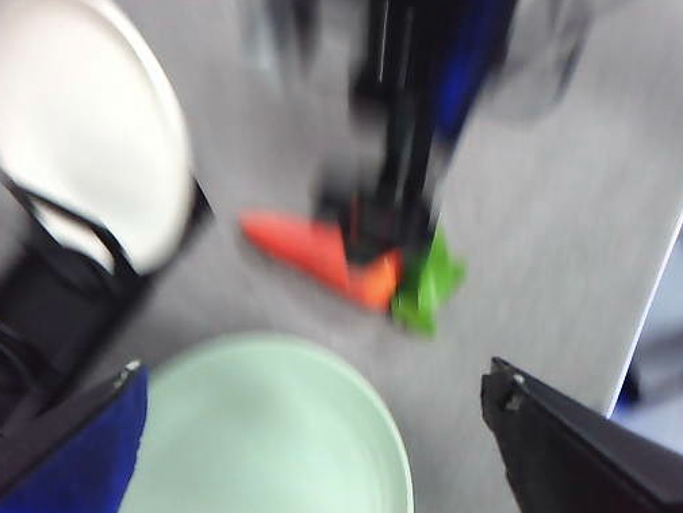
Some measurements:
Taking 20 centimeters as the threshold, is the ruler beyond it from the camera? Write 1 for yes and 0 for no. I can't tell, because I don't see any ruler.
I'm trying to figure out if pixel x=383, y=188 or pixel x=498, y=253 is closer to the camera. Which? Pixel x=383, y=188.
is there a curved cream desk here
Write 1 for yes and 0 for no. 0
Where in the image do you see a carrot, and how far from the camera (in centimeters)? x=314, y=247, 43.8 centimeters
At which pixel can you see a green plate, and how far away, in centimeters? x=268, y=460, 39.0 centimeters
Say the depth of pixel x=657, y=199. Around 45.2 centimeters.
